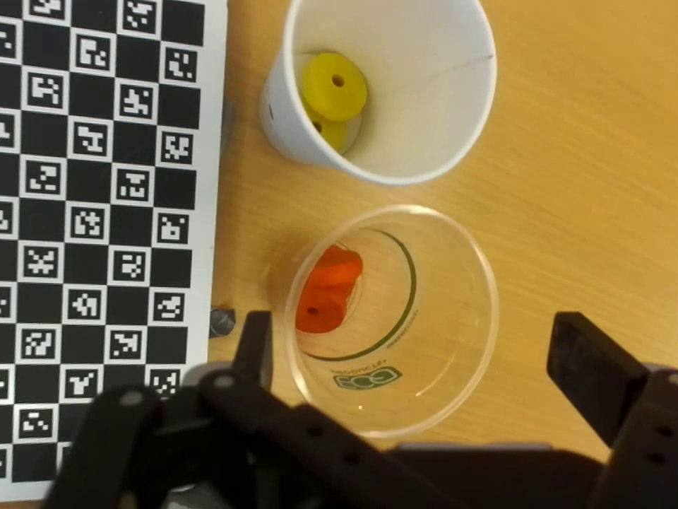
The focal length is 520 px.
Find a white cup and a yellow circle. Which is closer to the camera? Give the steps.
White cup: at (418, 47), depth: about 22.7 cm
Yellow circle: at (333, 85), depth: about 27.1 cm
Compare the depths: 22.7 < 27.1
Answer: white cup
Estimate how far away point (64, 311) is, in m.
0.248
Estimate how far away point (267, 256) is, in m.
0.291
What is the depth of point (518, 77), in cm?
32.4
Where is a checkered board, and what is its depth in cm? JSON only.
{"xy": [42, 101], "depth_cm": 23.5}
